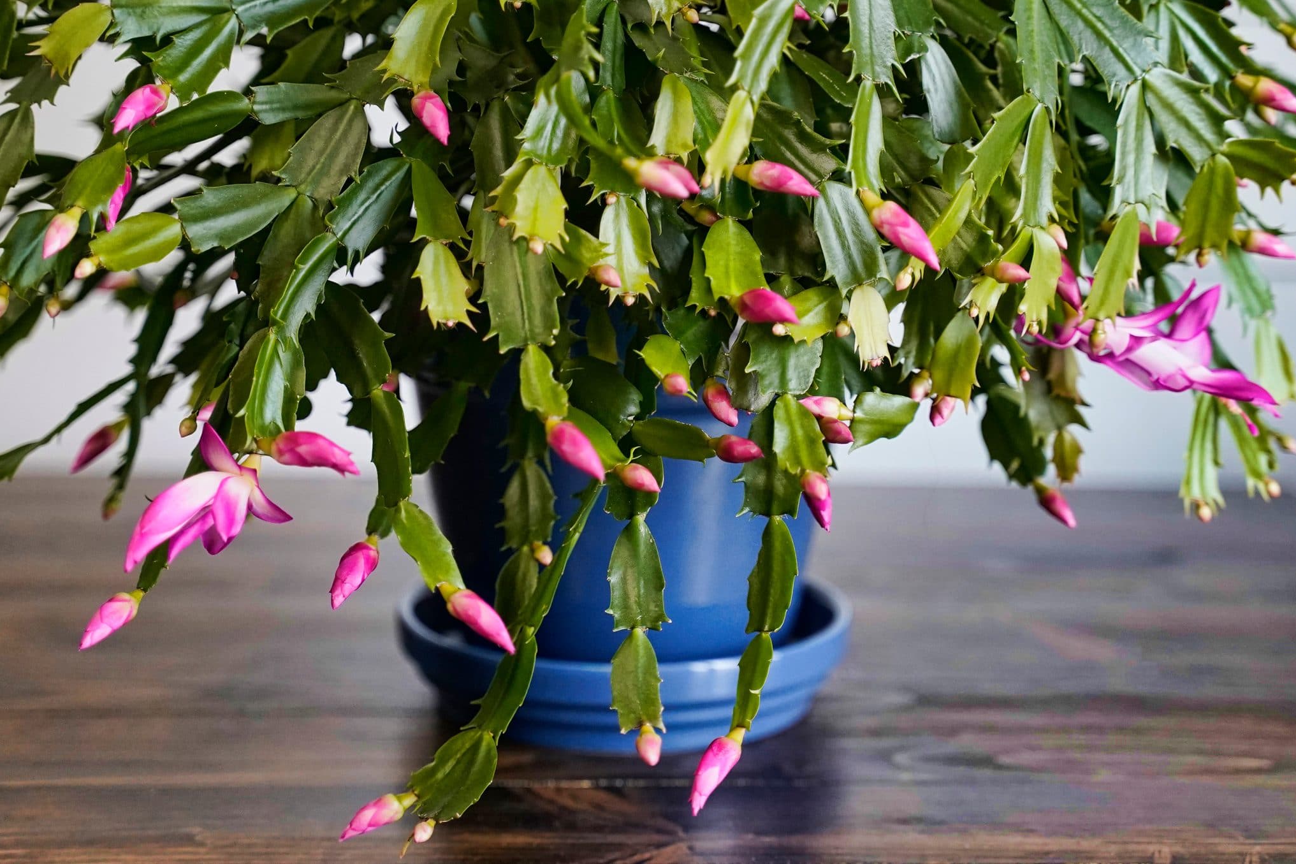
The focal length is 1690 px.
**Question:** The blue ceramic pot at column 674, row 525 from the blue saucer at column 588, row 681, distance? Roughly is fine.
**Answer:** Roughly 6 centimetres

**Question:** Compute the real length of the open pink bloom at column 1167, row 351. Roughly is fine.
**Answer:** Roughly 7 centimetres

**Question:** Give me the width of the blue ceramic pot, please. Roughly is fine.
**Answer:** Roughly 13 centimetres

**Question:** What would the blue saucer measure tip to tip? Roughly is fine.
**Answer:** Roughly 14 centimetres

